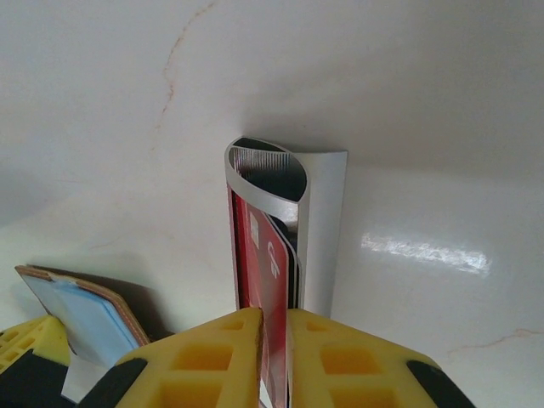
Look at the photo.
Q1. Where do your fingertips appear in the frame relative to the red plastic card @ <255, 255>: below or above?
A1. below

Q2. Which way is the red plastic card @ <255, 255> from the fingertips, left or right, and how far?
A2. 7 mm left

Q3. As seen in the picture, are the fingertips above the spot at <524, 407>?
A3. yes

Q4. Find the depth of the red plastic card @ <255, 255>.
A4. 113 mm

